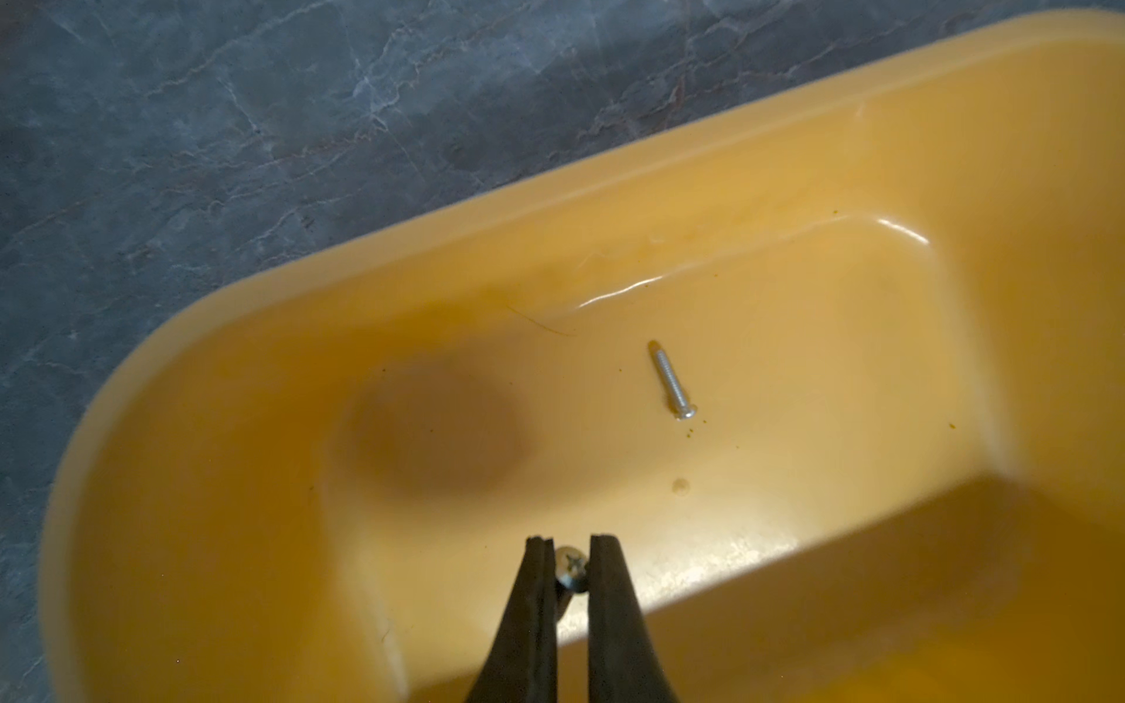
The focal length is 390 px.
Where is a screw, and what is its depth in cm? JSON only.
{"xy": [685, 411], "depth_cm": 13.1}
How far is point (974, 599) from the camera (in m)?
0.133
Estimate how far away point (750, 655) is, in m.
0.131
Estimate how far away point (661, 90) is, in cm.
13.8
